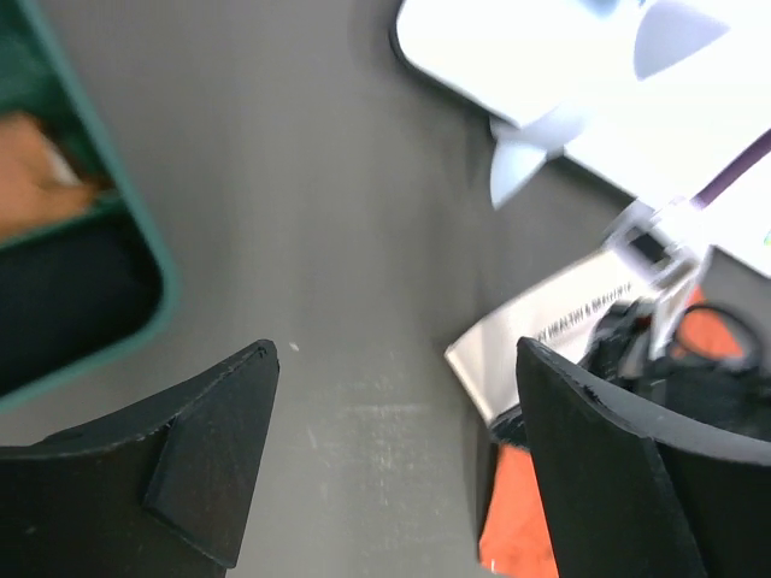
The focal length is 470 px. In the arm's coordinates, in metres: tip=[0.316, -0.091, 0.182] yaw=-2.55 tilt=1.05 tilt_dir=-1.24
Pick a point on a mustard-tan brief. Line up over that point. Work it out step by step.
Mustard-tan brief: pixel (30, 181)
Where the gripper would land: (288, 348)
Error right in the picture ~ -0.126 m
Error up in the picture ~ 0.071 m
Picture right, in the arm's axes = (cos(yaw), sin(yaw)) = (cos(-2.55), sin(-2.55)) = (-0.830, -0.558)
Picture up, in the arm's axes = (-sin(yaw), cos(yaw)) = (0.558, -0.830)
Move = error right * picture right + error up * picture up = -0.126 * (-0.830, -0.558) + 0.071 * (0.558, -0.830) = (0.144, 0.011) m
Goal = tip + move = (0.316, -0.091) + (0.144, 0.011) = (0.460, -0.080) m
Distance to move = sqrt(0.144**2 + 0.011**2) = 0.144 m
Lined up to begin with (within 0.02 m)? 0.144 >= 0.02, so no
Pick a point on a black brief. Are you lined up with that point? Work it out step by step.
Black brief: pixel (60, 301)
Where the gripper would land: (288, 348)
Error right in the picture ~ -0.113 m
Error up in the picture ~ 0.020 m
Picture right, in the arm's axes = (cos(yaw), sin(yaw)) = (cos(-2.55), sin(-2.55)) = (-0.830, -0.558)
Picture up, in the arm's axes = (-sin(yaw), cos(yaw)) = (0.558, -0.830)
Move = error right * picture right + error up * picture up = -0.113 * (-0.830, -0.558) + 0.020 * (0.558, -0.830) = (0.105, 0.046) m
Goal = tip + move = (0.316, -0.091) + (0.105, 0.046) = (0.421, -0.045) m
Distance to move = sqrt(0.105**2 + 0.046**2) = 0.115 m
Lined up (within 0.02 m)? 0.115 >= 0.02, so no
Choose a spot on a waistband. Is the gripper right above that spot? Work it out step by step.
Waistband: pixel (542, 325)
Where the gripper would land: (288, 348)
Error right in the picture ~ 0.205 m
Error up in the picture ~ 0.018 m
Picture right, in the arm's axes = (cos(yaw), sin(yaw)) = (cos(-2.55), sin(-2.55)) = (-0.830, -0.558)
Picture up, in the arm's axes = (-sin(yaw), cos(yaw)) = (0.558, -0.830)
Move = error right * picture right + error up * picture up = 0.205 * (-0.830, -0.558) + 0.018 * (0.558, -0.830) = (-0.160, -0.129) m
Goal = tip + move = (0.316, -0.091) + (-0.160, -0.129) = (0.156, -0.220) m
Distance to move = sqrt((-0.160)**2 + (-0.129)**2) = 0.206 m
Lined up (within 0.02 m)? 0.206 >= 0.02, so no
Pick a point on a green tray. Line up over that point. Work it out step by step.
Green tray: pixel (151, 258)
Where the gripper would land: (288, 348)
Error right in the picture ~ -0.078 m
Error up in the picture ~ 0.042 m
Picture right, in the arm's axes = (cos(yaw), sin(yaw)) = (cos(-2.55), sin(-2.55)) = (-0.830, -0.558)
Picture up, in the arm's axes = (-sin(yaw), cos(yaw)) = (0.558, -0.830)
Move = error right * picture right + error up * picture up = -0.078 * (-0.830, -0.558) + 0.042 * (0.558, -0.830) = (0.088, 0.009) m
Goal = tip + move = (0.316, -0.091) + (0.088, 0.009) = (0.404, -0.082) m
Distance to move = sqrt(0.088**2 + 0.009**2) = 0.088 m
Lined up to begin with (within 0.02 m)? 0.088 >= 0.02, so no
